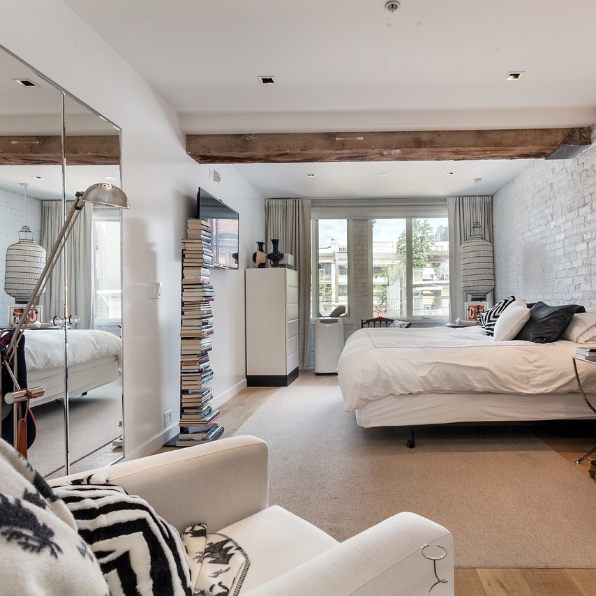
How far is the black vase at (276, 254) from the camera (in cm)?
564.5
